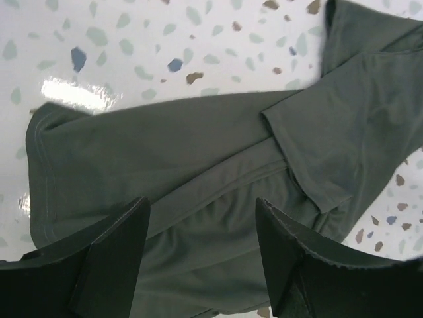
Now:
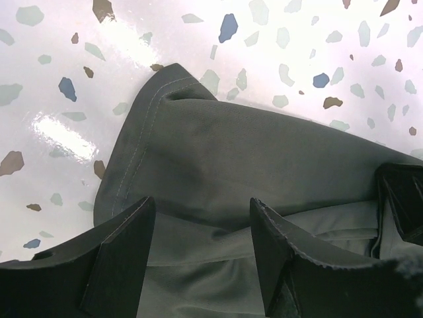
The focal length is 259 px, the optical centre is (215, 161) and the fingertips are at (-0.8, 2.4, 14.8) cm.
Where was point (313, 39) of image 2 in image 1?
[152, 37]
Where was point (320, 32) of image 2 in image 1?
[155, 30]
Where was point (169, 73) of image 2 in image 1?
[42, 111]
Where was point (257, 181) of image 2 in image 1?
[157, 163]
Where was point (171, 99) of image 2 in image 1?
[48, 129]
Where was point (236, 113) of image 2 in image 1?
[108, 119]
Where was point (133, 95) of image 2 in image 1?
[24, 139]
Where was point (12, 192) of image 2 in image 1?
out of view
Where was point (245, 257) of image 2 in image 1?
[173, 224]
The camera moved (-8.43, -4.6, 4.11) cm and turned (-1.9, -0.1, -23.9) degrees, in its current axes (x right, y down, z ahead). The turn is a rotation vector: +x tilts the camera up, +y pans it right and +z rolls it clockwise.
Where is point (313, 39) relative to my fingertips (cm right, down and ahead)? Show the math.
In image 1: (152, 37)
Lens distortion: small
With the camera's turn undone = (152, 37) rotated by (1.9, 0.1, 23.9) degrees = (210, 11)
Shift in x = 210 - 313 = -103 px
Pixels from centre = 210 - 215 = -5 px
Depth = (focal length · move right - pixels from centre · move ahead) / shift = (259 · (-8.43) - (-5) · 4.11) / (-103) = (-2183.37 - (-20.55)) / (-103) = -2162.82 / (-103) = 21.0 cm
Right of the camera = (x - centre x) · depth / focal length = (313 - 215) · 21.0 / 259 = 7.9 cm
Down from the camera = (y - centre y) · depth / focal length = (39 - 161) · 21.0 / 259 = -9.9 cm
Offset = (right, down, depth) - fingertips = (7.9, -9.9, 21.0) - (-0.8, 2.4, 14.8) = (8.7, -12.3, 6.2) cm
Between the fingers? no
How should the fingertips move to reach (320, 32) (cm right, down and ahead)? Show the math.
In image 1: (155, 30)
Lens distortion: small
With the camera's turn undone = (155, 30) rotated by (1.9, 0.1, 23.9) degrees = (215, 6)
Shift in x = 215 - 320 = -105 px
Pixels from centre = 215 - 215 = 0 px
Depth = (focal length · move right - pixels from centre · move ahead) / shift = (259 · (-8.43) - 0 · 4.11) / (-105) = (-2183.37 - 0) / (-105) = -2183.37 / (-105) = 20.8 cm
Right of the camera = (x - centre x) · depth / focal length = (320 - 215) · 20.8 / 259 = 8.4 cm
Down from the camera = (y - centre y) · depth / focal length = (32 - 161) · 20.8 / 259 = -10.4 cm
Offset = (right, down, depth) - fingertips = (8.4, -10.4, 20.8) - (-0.8, 2.4, 14.8) = (9.2, -12.8, 6.0) cm
Between the fingers? no
